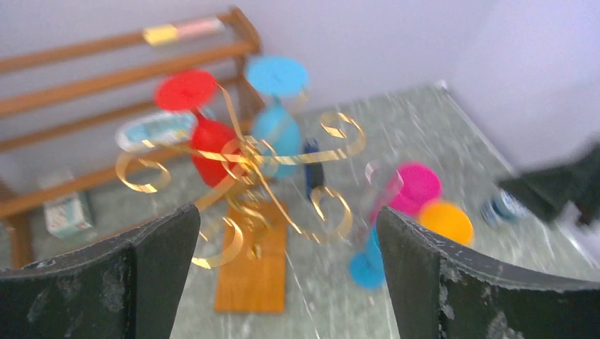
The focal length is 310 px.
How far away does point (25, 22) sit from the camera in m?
0.414

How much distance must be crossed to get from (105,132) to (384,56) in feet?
2.096

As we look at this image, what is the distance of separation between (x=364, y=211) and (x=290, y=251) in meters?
0.186

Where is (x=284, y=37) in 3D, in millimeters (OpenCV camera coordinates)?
(-30, -264, 597)

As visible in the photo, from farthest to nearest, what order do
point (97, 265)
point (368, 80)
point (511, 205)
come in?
point (368, 80)
point (511, 205)
point (97, 265)

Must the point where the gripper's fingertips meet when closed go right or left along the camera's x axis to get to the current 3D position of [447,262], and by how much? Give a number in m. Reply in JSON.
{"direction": "right", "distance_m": 0.044}

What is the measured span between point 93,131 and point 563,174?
0.695 m

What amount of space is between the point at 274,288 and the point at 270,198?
0.188m

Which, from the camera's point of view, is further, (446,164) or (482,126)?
(482,126)

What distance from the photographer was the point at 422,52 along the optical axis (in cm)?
78.9

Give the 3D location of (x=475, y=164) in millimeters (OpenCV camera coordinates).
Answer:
(443, -17, 761)

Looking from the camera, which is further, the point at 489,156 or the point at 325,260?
the point at 489,156

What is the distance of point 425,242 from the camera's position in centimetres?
9.4

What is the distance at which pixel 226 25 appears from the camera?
50.0 cm

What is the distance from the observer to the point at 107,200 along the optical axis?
2.051ft

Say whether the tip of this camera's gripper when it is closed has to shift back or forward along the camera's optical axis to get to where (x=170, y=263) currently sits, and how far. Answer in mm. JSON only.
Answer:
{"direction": "back", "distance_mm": 35}

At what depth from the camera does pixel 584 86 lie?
2.009 feet

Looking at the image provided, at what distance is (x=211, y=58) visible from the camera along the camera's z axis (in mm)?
456

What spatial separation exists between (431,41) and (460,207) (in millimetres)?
421

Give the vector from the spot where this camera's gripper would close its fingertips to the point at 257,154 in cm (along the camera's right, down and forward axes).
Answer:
(-4.0, -3.6, 18.5)

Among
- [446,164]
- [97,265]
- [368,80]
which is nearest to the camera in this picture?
[97,265]

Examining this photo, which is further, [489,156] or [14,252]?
[489,156]

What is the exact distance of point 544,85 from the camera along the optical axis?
680mm

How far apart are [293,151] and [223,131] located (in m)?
0.106

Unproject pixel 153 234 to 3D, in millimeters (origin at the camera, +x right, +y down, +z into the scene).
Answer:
(-48, 21, 101)

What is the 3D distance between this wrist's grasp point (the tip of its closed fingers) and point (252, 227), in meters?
0.467

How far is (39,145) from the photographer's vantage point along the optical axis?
1.753 ft
